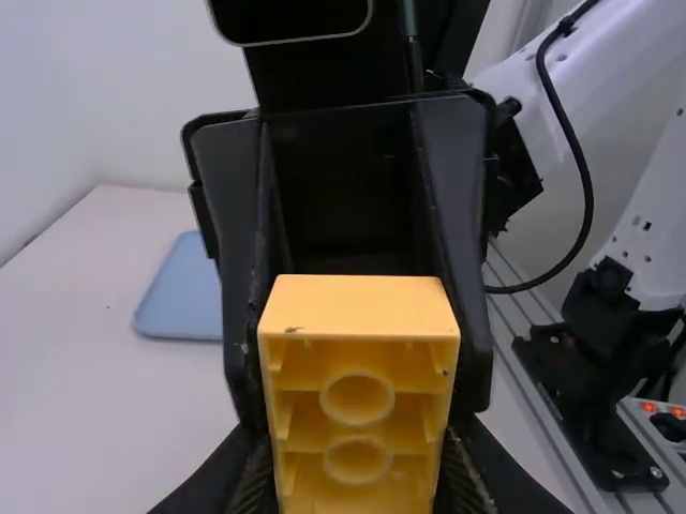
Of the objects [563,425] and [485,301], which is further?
[563,425]

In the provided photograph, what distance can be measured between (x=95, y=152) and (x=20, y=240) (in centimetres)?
24.2

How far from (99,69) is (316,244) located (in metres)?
0.80

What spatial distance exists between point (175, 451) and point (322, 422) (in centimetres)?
37.2

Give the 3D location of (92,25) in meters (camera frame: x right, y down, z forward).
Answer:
(-0.435, -0.396, 0.694)

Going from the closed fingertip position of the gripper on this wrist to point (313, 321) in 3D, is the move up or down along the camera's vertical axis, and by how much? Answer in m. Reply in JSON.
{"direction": "up", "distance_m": 0.025}

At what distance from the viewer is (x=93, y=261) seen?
2.014 ft

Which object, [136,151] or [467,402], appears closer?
[467,402]

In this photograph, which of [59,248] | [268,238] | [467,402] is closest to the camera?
[467,402]

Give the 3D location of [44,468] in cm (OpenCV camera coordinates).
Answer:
(-25.8, 17.4, 34.8)

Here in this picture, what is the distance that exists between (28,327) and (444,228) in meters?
0.57

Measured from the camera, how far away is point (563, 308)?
428 millimetres

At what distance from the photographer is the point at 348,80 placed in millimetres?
133

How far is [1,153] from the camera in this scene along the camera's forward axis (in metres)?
0.58

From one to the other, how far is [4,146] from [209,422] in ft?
1.67

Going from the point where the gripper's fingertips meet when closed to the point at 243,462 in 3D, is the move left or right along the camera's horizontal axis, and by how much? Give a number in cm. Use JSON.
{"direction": "left", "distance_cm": 1.7}

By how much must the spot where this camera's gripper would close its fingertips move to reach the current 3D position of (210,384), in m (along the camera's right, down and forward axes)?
(-0.155, 0.101, 0.359)

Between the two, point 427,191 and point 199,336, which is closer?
point 427,191

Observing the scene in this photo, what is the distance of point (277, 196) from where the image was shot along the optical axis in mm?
118

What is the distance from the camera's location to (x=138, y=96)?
0.77 metres

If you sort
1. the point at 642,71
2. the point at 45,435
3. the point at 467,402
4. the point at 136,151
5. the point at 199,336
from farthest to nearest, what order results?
the point at 136,151 > the point at 199,336 > the point at 45,435 > the point at 642,71 > the point at 467,402

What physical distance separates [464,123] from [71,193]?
2.817ft

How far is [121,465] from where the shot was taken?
36.2cm

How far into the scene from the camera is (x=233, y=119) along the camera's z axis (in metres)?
0.13

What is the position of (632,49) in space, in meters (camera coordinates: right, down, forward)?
(0.159, -0.120, 0.235)

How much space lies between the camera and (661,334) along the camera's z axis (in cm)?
37.4

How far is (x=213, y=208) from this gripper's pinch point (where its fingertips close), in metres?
0.06
